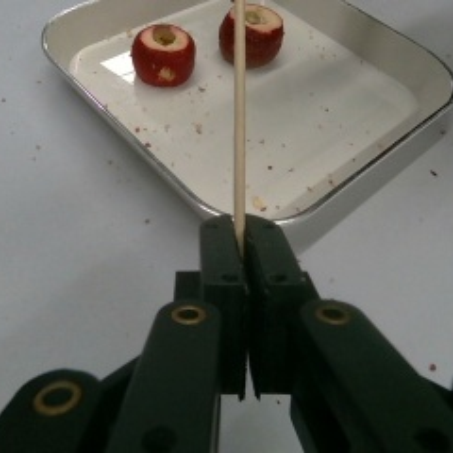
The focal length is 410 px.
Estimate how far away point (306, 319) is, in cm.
6.7
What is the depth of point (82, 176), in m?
0.162
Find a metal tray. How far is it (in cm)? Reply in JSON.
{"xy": [353, 89], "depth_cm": 20.2}
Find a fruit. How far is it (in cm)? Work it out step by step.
Position in the image: (163, 50)
Endpoints: (131, 55), (195, 55)
Apparent size = 195 − 131 = 64 px
Physical size ≈ 2.9 cm
Depth = focal length × physical size / apparent size = 410 × 2.9 / 64 = 18.6 cm
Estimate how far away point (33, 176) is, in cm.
16.0
